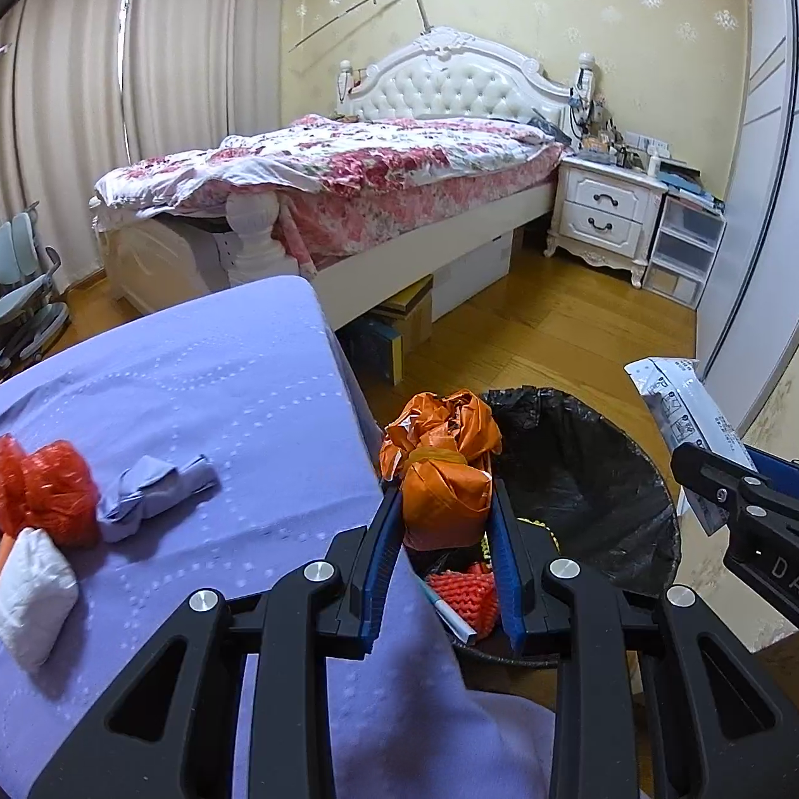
* **width of the orange bag at 440,443 in scene (meters):** 0.03
* **depth order the orange bag at 440,443 vs the purple bedsheet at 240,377 - farther:** purple bedsheet
